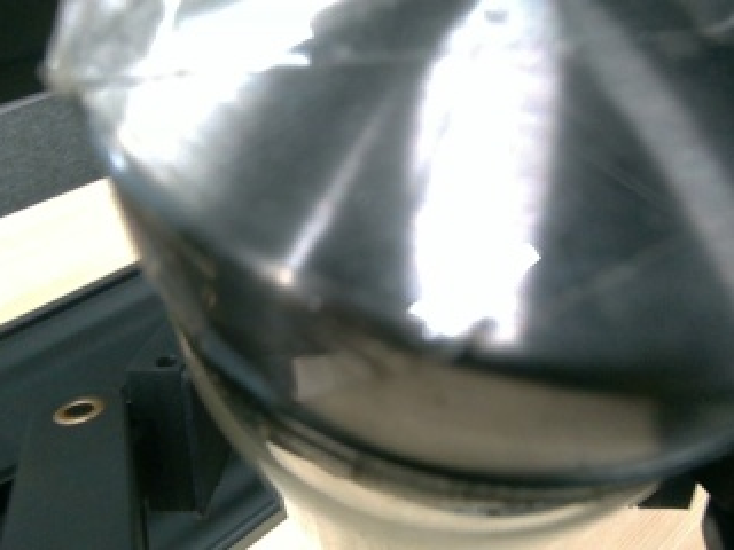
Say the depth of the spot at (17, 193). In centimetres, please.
119.7cm
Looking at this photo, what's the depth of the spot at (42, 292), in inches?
13.2in
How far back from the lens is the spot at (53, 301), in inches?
12.7in
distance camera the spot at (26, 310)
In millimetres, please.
327mm
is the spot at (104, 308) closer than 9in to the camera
No
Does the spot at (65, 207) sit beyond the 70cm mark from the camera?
No
